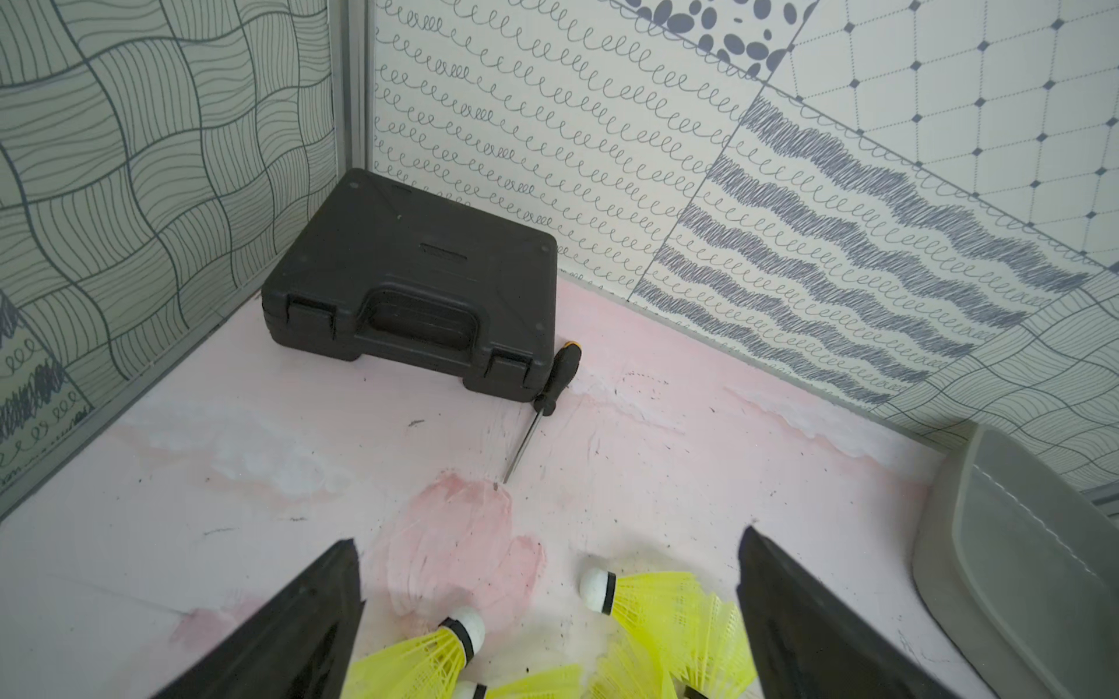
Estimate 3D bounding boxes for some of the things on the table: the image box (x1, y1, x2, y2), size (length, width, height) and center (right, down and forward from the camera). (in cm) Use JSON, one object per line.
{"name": "black plastic tool case", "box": [262, 169, 557, 401], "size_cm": [22.1, 17.4, 6.6], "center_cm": [-12.0, -5.2, 37.6]}

